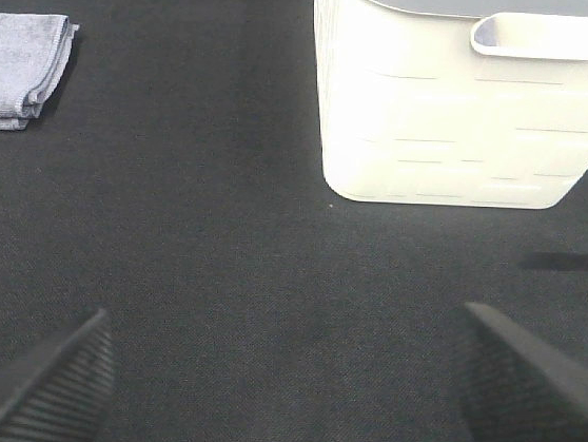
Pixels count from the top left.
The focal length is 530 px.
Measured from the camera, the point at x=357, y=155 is 41.3 cm away.
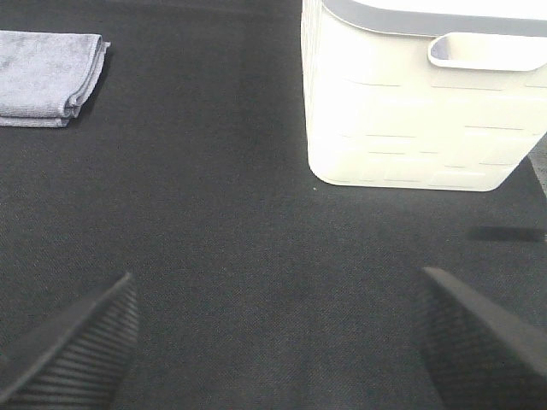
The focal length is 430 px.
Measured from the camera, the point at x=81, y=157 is 46.6 cm away.
